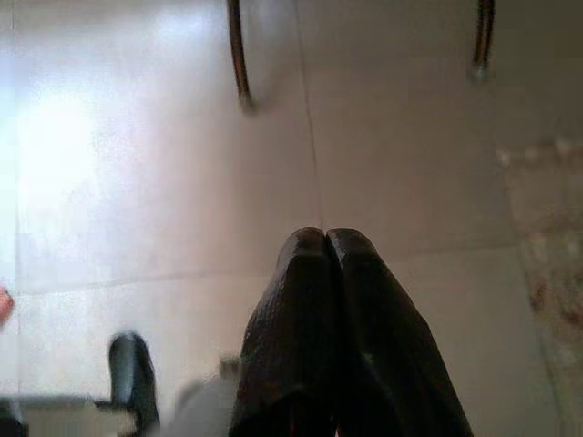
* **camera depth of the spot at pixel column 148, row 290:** 0.670 m
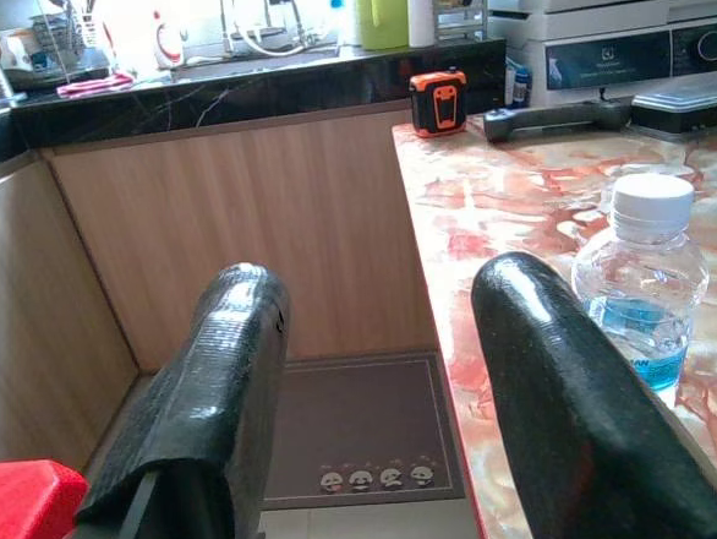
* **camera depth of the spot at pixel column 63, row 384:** 1.128 m
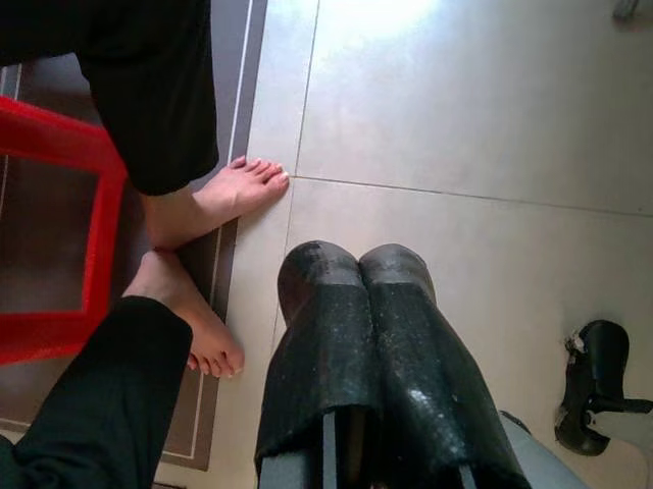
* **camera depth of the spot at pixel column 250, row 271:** 0.699 m
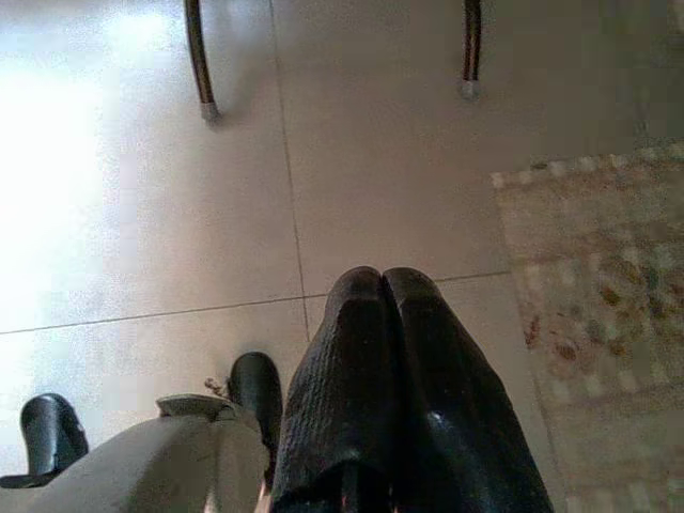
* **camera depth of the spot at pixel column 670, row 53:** 0.785 m
